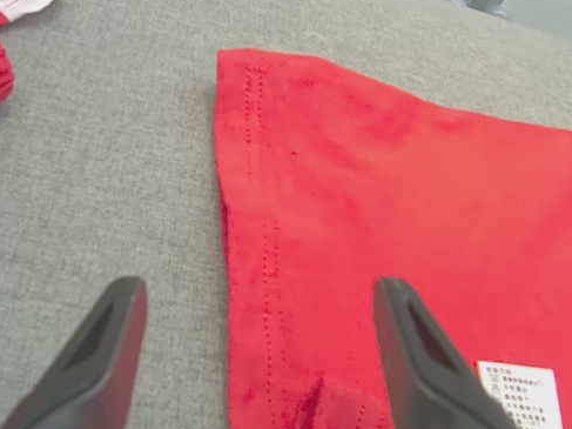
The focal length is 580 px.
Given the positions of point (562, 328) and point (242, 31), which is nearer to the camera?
point (562, 328)

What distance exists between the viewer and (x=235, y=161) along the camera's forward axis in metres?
0.200

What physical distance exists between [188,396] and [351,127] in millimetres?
130

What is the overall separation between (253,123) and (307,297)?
0.074m

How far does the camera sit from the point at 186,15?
0.257 m

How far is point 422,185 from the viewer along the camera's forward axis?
0.227m

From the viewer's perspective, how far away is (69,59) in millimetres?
214

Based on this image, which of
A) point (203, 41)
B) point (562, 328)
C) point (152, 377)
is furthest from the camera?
point (203, 41)

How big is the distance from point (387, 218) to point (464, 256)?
0.031 metres

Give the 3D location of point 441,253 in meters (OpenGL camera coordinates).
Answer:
(0.055, -0.014, -0.208)

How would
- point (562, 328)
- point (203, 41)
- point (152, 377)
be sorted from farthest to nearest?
1. point (203, 41)
2. point (562, 328)
3. point (152, 377)

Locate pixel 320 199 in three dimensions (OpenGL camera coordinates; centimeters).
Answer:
(1.2, 0.5, -20.5)

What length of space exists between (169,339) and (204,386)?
0.016m

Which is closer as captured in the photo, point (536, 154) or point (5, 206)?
point (5, 206)

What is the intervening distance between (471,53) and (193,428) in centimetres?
26.0

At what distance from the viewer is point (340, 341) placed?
0.549 ft

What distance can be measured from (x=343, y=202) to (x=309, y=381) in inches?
2.91

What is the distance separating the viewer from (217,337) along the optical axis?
6.32 inches

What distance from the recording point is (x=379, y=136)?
236mm

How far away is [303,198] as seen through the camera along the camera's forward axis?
20.2cm

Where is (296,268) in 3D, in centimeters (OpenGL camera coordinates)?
(0.3, -1.7, -17.8)

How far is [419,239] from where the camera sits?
209 millimetres
